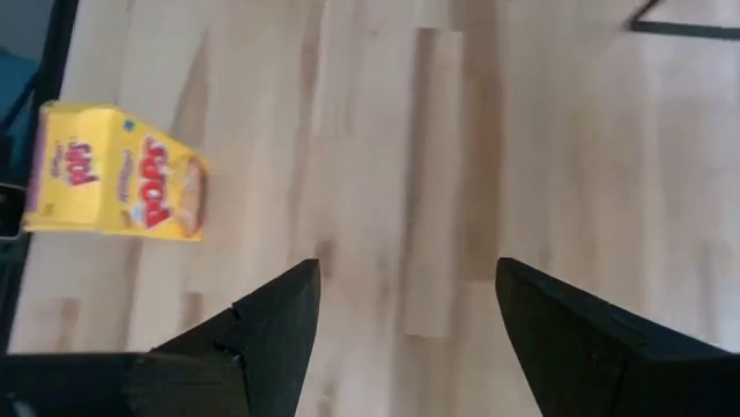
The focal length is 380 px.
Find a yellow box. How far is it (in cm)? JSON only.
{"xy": [119, 181], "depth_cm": 21.8}
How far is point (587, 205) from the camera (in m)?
0.334
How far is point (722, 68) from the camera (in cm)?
35.5
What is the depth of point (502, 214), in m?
0.331
